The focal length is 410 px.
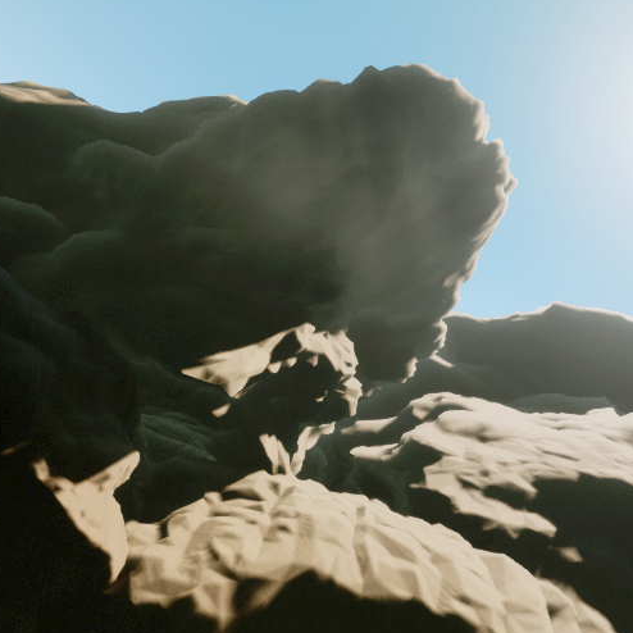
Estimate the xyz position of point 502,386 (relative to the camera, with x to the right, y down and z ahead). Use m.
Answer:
(19.59, 7.14, 43.11)

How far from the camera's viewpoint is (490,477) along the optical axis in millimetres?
17730

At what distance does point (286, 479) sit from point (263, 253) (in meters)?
9.08

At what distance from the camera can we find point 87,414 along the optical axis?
40.7 ft

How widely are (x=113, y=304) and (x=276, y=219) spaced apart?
898cm

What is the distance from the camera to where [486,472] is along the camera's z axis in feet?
59.2

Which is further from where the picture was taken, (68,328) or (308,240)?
(308,240)

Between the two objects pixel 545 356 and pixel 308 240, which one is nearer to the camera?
pixel 308 240

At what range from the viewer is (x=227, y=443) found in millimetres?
17757

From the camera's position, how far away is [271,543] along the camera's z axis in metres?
12.2

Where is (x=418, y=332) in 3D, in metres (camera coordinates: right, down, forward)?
(8.38, 1.19, 33.49)

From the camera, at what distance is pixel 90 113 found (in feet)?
99.1

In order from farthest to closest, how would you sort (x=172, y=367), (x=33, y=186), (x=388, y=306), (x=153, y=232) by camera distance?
(x=388, y=306) → (x=33, y=186) → (x=153, y=232) → (x=172, y=367)

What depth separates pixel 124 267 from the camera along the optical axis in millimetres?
15778

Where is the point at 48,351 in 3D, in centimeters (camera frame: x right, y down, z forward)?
(-763, 94, 1209)

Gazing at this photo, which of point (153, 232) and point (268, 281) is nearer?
point (268, 281)

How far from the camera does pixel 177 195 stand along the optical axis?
838 inches

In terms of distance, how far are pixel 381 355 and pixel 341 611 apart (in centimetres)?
2172

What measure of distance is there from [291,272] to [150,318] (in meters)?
5.75

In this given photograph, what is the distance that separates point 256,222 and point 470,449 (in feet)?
50.2

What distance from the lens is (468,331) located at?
53.4 m

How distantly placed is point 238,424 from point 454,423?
40.2 feet

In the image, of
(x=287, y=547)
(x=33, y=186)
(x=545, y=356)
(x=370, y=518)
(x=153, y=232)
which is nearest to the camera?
(x=287, y=547)
